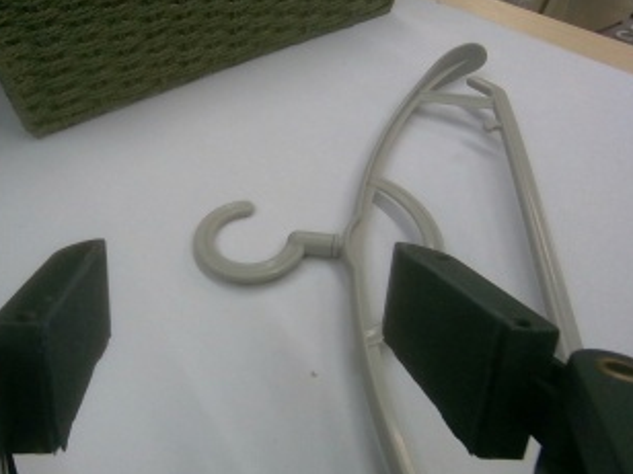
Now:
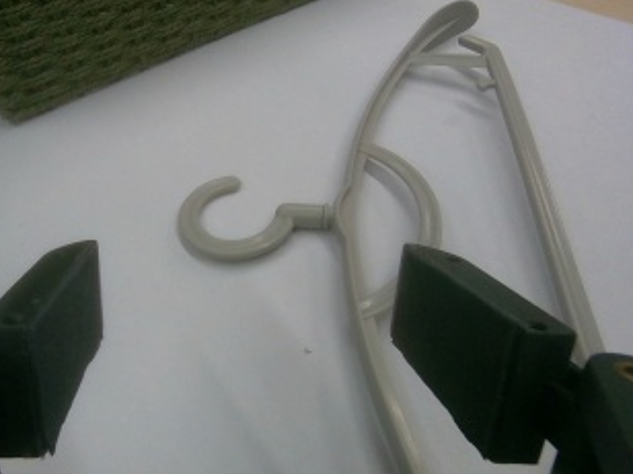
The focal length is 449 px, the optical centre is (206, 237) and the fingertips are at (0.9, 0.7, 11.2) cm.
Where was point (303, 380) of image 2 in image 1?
[308, 402]
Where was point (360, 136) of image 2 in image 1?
[370, 169]
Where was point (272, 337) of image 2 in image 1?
[280, 359]
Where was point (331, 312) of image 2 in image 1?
[338, 339]
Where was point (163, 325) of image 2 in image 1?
[175, 341]
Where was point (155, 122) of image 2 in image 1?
[173, 143]
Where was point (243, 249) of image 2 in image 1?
[255, 273]
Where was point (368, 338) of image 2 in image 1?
[372, 365]
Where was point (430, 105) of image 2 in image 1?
[438, 142]
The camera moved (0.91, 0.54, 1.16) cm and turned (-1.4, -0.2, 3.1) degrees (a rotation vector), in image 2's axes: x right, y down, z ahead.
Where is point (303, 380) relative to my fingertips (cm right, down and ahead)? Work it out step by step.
Match in image 1: (308, 402)
Lens distortion: small
Without the rotation = (308, 402) rotated by (1.4, 0.2, -3.1) degrees = (317, 384)
Shift in x = 317 - 303 = 14 px
Pixels from centre = 317 - 206 = 111 px
Depth = (focal length * move right - pixels from centre * move ahead) / shift = (449 * 0.91 - 111 * 1.16) / 14 = (408.59 - 128.76) / 14 = 279.83 / 14 = 20.0 cm
Right of the camera = (x - centre x) * depth / focal length = (303 - 206) * 20.0 / 449 = 4.3 cm
Down from the camera = (y - centre y) * depth / focal length = (380 - 237) * 20.0 / 449 = 6.4 cm
Offset = (right, down, depth) - fingertips = (4.3, 6.4, 20.0) - (0.9, 0.7, 11.2) = (3.4, 5.7, 8.8) cm
Between the fingers? no
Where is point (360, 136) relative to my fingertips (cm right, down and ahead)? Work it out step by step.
Match in image 1: (370, 169)
Lens distortion: small
Without the rotation = (370, 169) rotated by (1.4, 0.2, -3.1) degrees = (368, 149)
Shift in y = 149 - 136 = 13 px
Pixels from centre = 149 - 237 = -88 px
Depth = (focal length * move down - pixels from centre * move ahead) / shift = (449 * 0.54 - (-88) * 1.16) / 13 = (242.46 - (-102.08)) / 13 = 344.54 / 13 = 26.5 cm
Right of the camera = (x - centre x) * depth / focal length = (360 - 206) * 26.5 / 449 = 9.1 cm
Down from the camera = (y - centre y) * depth / focal length = (136 - 237) * 26.5 / 449 = -6.0 cm
Offset = (right, down, depth) - fingertips = (9.1, -6.0, 26.5) - (0.9, 0.7, 11.2) = (8.2, -6.7, 15.3) cm
Between the fingers? no
